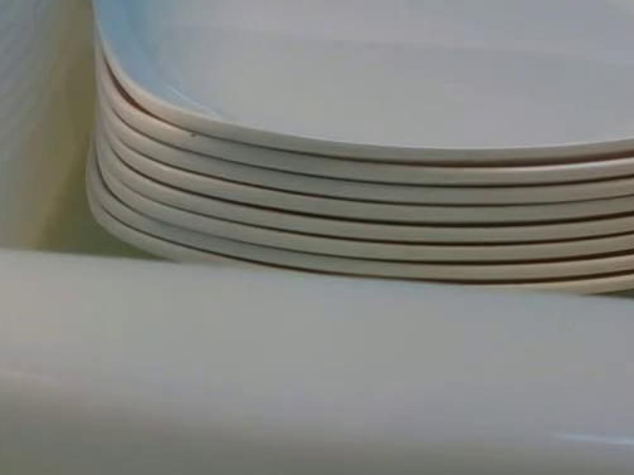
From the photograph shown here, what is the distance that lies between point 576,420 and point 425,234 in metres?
0.218

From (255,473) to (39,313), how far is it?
3.1 cm

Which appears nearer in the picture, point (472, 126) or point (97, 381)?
point (97, 381)

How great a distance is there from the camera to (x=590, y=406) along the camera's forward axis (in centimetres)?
11.7

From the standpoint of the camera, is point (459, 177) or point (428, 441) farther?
point (459, 177)

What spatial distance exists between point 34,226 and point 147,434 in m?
0.271

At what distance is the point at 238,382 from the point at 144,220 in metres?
0.228

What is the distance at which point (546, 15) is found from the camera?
0.428 metres

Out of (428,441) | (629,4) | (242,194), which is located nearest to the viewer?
(428,441)

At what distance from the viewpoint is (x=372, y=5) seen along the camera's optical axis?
431 millimetres

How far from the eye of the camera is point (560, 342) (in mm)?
126

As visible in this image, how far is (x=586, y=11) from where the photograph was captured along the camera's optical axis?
1.414ft

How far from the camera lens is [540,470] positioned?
113mm

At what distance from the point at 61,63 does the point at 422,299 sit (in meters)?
0.308

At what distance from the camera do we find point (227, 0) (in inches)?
16.65

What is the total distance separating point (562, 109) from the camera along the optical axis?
0.361 metres

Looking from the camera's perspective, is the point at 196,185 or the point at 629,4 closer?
the point at 196,185

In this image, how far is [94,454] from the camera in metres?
0.118

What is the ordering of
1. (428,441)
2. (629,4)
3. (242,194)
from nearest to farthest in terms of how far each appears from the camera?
(428,441) < (242,194) < (629,4)

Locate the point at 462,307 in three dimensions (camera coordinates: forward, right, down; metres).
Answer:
(0.130, 0.017, 0.008)

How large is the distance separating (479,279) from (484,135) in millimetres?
44

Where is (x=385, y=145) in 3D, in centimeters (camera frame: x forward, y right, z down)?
(32.1, 1.9, -2.6)

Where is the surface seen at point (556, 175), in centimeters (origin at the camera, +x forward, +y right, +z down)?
(33.2, 7.0, -1.8)
